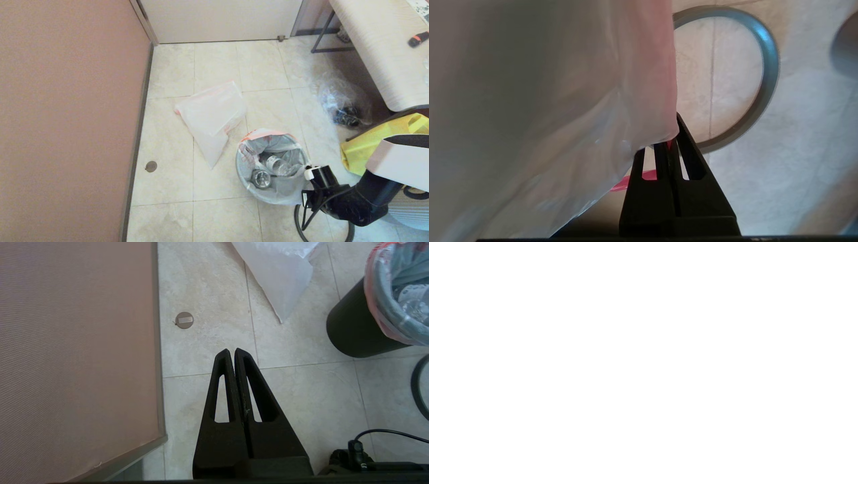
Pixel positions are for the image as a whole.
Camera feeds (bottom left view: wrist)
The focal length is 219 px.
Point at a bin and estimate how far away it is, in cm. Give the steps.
Position in the image: (355, 333)
Endpoints: (340, 300), (378, 354)
Size in the image = √((378 - 340)² + (354 - 300)²) = 66 px
Physical size ≈ 19.0 cm
Depth = focal length × physical size / size in the image = 219 × 19.0 / 66 = 63.0 cm
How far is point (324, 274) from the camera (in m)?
0.765
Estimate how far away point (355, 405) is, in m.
0.659
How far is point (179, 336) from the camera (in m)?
0.691
